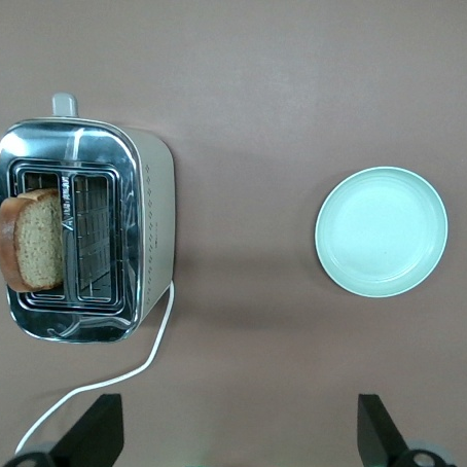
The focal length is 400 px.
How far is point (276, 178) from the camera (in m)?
0.60
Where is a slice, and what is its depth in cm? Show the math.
Pixel: (30, 249)
Endpoints: (27, 192), (30, 291)
Size in the image = sqrt((30 - 27)^2 + (291 - 192)^2) = 99 px
Physical size ≈ 10.2 cm
Distance from the camera = focal length * physical size / size in the image = 400 * 10.2 / 99 = 41.2 cm
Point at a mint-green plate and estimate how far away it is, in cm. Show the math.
Pixel: (382, 221)
Endpoints: (315, 231), (446, 231)
Size in the image = 446 - 315 = 131 px
Physical size ≈ 19.9 cm
Distance from the camera = focal length * physical size / size in the image = 400 * 19.9 / 131 = 60.8 cm
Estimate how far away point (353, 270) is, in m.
0.62
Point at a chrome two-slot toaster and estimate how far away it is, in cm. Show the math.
Pixel: (110, 172)
Endpoints: (85, 119), (85, 342)
Size in the image = 342 - 119 = 223 px
Physical size ≈ 24.5 cm
Distance from the camera = focal length * physical size / size in the image = 400 * 24.5 / 223 = 43.9 cm
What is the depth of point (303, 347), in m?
0.66
